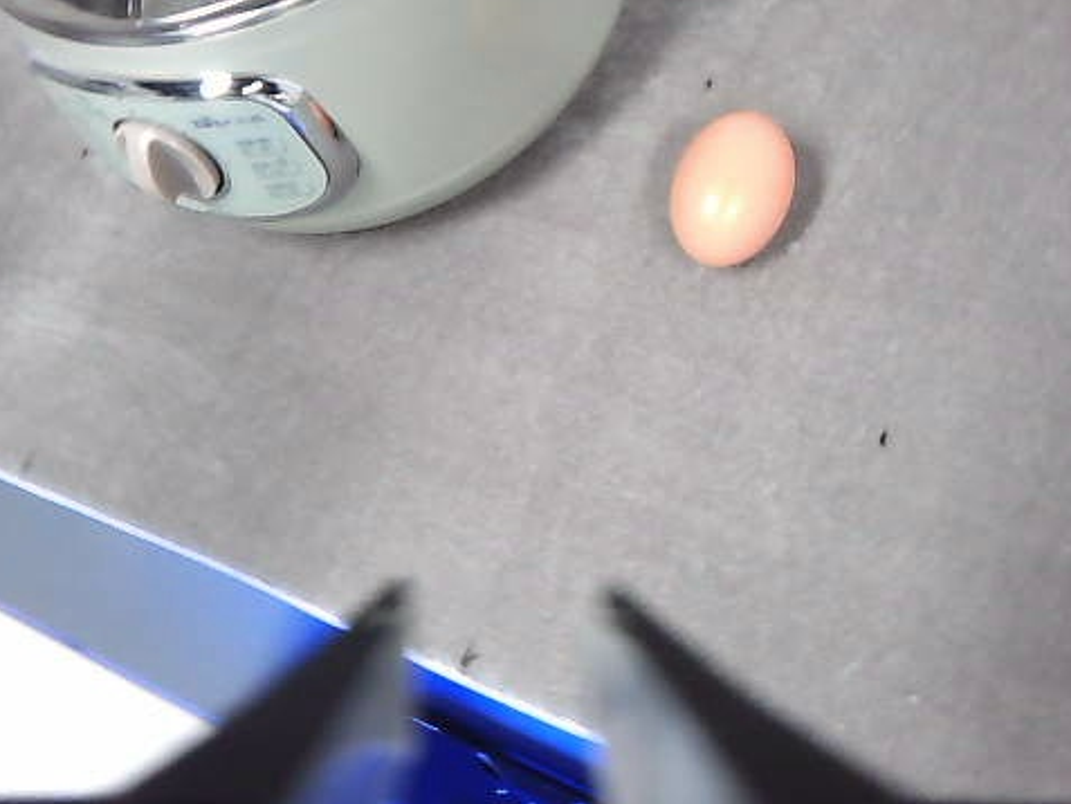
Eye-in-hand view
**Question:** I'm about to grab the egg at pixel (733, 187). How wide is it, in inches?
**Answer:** 1.7 in

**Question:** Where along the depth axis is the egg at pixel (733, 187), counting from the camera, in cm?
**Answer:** 35.7 cm

